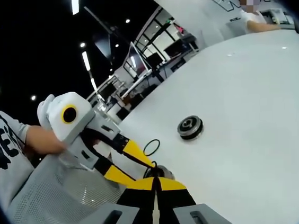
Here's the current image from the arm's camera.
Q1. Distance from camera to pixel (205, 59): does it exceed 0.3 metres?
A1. yes

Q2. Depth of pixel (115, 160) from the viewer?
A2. It's 29.2 centimetres away.

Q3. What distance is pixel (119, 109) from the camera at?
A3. Looks like 340.7 centimetres.

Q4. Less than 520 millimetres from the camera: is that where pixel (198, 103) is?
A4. yes

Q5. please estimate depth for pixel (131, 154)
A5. Somewhere near 14.0 centimetres.

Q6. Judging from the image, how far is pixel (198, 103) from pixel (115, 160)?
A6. Around 26.7 centimetres, point to point.

